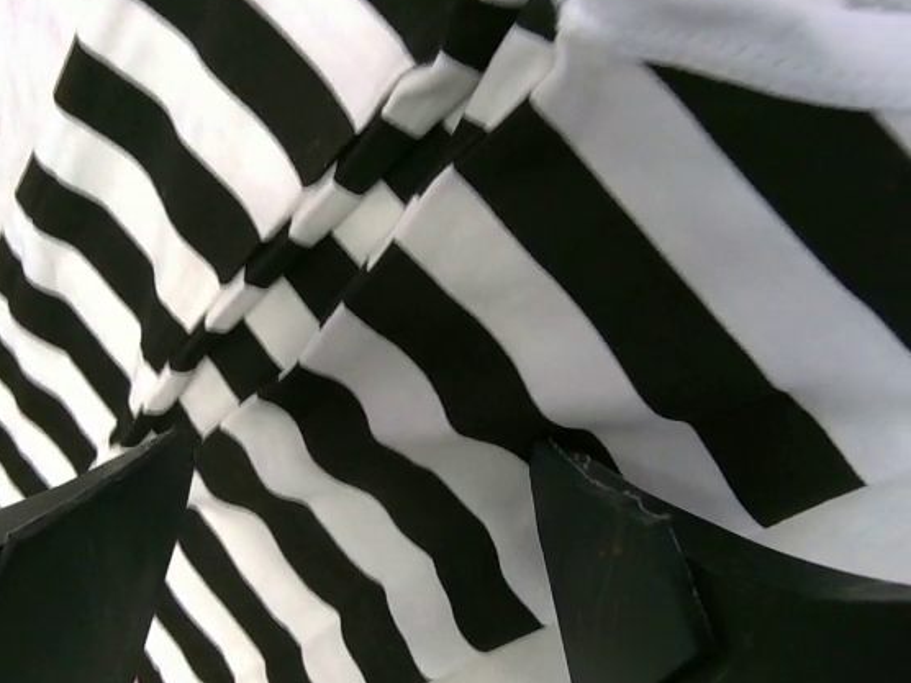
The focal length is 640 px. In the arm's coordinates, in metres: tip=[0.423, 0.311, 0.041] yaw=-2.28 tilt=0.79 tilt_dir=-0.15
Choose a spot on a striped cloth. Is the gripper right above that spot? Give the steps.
Striped cloth: pixel (371, 233)
Spot straight below the gripper: (397, 427)
Gap right in the picture ≈ -0.006 m
Gap up in the picture ≈ 0.049 m
Picture right, in the arm's axes = (cos(yaw), sin(yaw)) = (cos(-2.28), sin(-2.28)) = (-0.651, -0.759)
Picture up, in the arm's axes = (-sin(yaw), cos(yaw)) = (0.759, -0.651)
Move = gap right × picture right + gap up × picture up = -0.006 × (-0.651, -0.759) + 0.049 × (0.759, -0.651) = (0.041, -0.027) m
Target = tip + move = (0.423, 0.311) + (0.041, -0.027) = (0.464, 0.284) m
Length of the move = √(0.041² + (-0.027)²) = 0.049 m
Lined up (within 0.02 m)? 0.049 ≥ 0.02, so no
